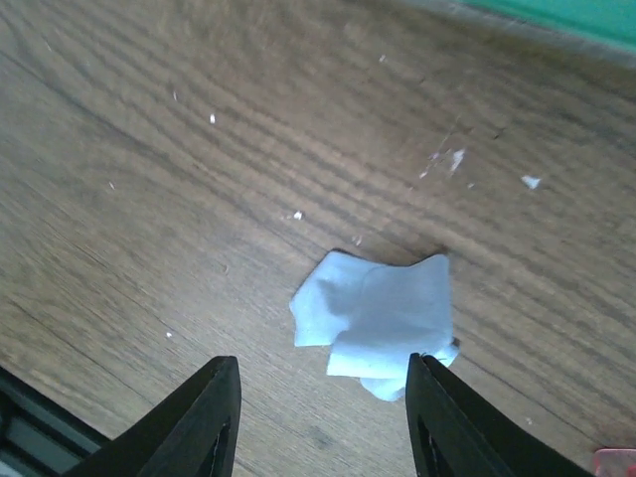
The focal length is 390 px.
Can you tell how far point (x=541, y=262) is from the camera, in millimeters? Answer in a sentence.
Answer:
In this image, the depth of point (x=541, y=262) is roughly 192 millimeters.
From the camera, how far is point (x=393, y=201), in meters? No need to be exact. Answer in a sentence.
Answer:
From the viewpoint of this photo, point (x=393, y=201) is 0.20 meters away.
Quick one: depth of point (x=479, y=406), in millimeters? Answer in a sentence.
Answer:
From the viewpoint of this photo, point (x=479, y=406) is 66 millimeters away.
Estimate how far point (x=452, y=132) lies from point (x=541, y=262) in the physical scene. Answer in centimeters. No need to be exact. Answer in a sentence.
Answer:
Measured in 3D, the distance from point (x=541, y=262) to point (x=452, y=132) is 8 centimeters.
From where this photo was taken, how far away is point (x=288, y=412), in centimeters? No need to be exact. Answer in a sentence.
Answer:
Point (x=288, y=412) sits 23 centimeters from the camera.
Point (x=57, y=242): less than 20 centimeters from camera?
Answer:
no
